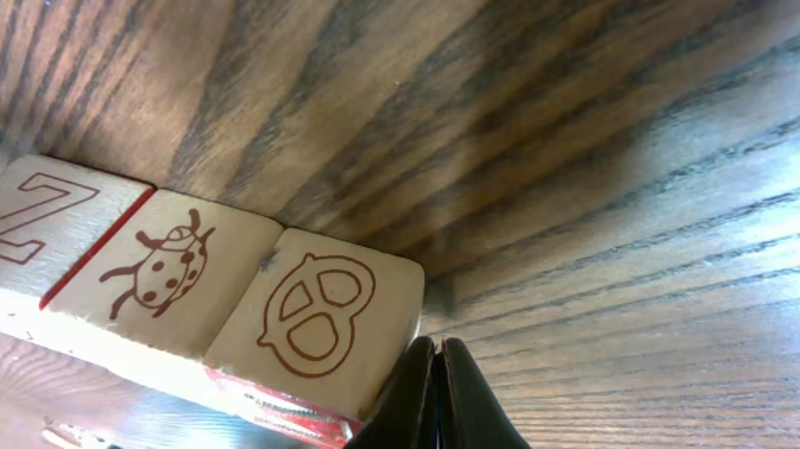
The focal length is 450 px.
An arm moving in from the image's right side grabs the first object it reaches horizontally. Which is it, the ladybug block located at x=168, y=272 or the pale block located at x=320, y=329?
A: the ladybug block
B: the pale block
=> B
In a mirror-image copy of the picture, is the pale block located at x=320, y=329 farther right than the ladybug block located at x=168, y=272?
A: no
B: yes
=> A
